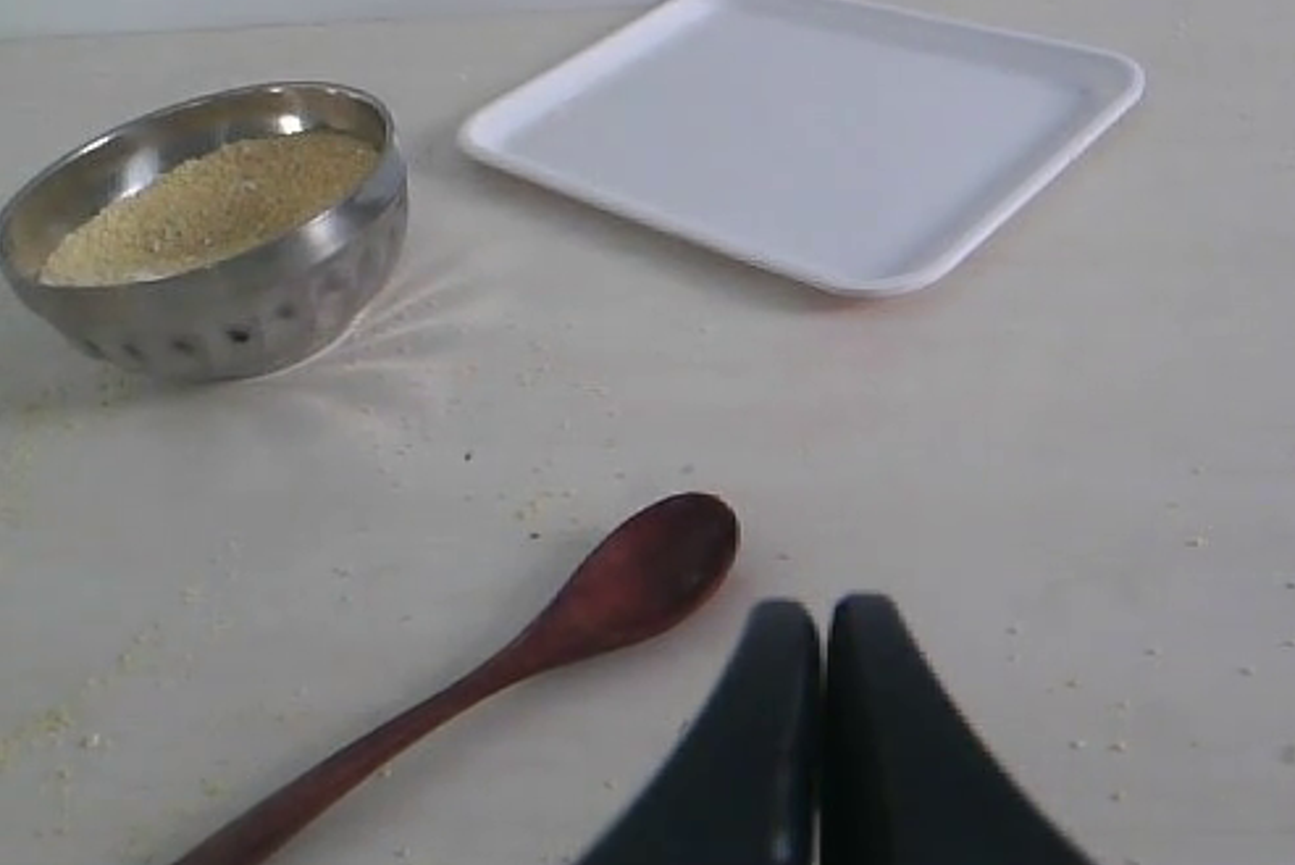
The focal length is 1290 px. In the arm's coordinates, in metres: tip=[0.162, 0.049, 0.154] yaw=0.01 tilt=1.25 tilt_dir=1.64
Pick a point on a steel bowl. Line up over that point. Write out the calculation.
Steel bowl: pixel (261, 308)
Spot straight below the gripper: below the picture
Gap right in the picture ≈ -0.207 m
Gap up in the picture ≈ 0.267 m
Picture right, in the arm's axes = (cos(yaw), sin(yaw)) = (cos(0.01), sin(0.01)) = (1.000, 0.010)
Picture up, in the arm's axes = (-sin(yaw), cos(yaw)) = (-0.010, 1.000)
Move = gap right × picture right + gap up × picture up = -0.207 × (1.000, 0.010) + 0.267 × (-0.010, 1.000) = (-0.210, 0.265) m
New position = tip + move = (0.162, 0.049) + (-0.210, 0.265) = (-0.048, 0.314) m
Length of the move = √((-0.210)² + 0.265²) = 0.338 m
Lined up before moving (within 0.02 m)? 0.338 ≥ 0.02, so no
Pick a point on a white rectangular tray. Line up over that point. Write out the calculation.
White rectangular tray: pixel (839, 143)
Spot straight below the gripper: below the picture
Gap right in the picture ≈ -0.021 m
Gap up in the picture ≈ 0.405 m
Picture right, in the arm's axes = (cos(yaw), sin(yaw)) = (cos(0.01), sin(0.01)) = (1.000, 0.010)
Picture up, in the arm's axes = (-sin(yaw), cos(yaw)) = (-0.010, 1.000)
Move = gap right × picture right + gap up × picture up = -0.021 × (1.000, 0.010) + 0.405 × (-0.010, 1.000) = (-0.025, 0.405) m
New position = tip + move = (0.162, 0.049) + (-0.025, 0.405) = (0.137, 0.454) m
Length of the move = √((-0.025)² + 0.405²) = 0.406 m
Lined up before moving (within 0.02 m)? 0.406 ≥ 0.02, so no
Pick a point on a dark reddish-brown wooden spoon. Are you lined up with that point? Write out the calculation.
Dark reddish-brown wooden spoon: pixel (668, 556)
Spot straight below the gripper: below the picture
Gap right in the picture ≈ -0.070 m
Gap up in the picture ≈ 0.173 m
Picture right, in the arm's axes = (cos(yaw), sin(yaw)) = (cos(0.01), sin(0.01)) = (1.000, 0.010)
Picture up, in the arm's axes = (-sin(yaw), cos(yaw)) = (-0.010, 1.000)
Move = gap right × picture right + gap up × picture up = -0.070 × (1.000, 0.010) + 0.173 × (-0.010, 1.000) = (-0.072, 0.172) m
New position = tip + move = (0.162, 0.049) + (-0.072, 0.172) = (0.090, 0.221) m
Length of the move = √((-0.072)² + 0.172²) = 0.186 m
Lined up (within 0.02 m)? 0.186 ≥ 0.02, so no
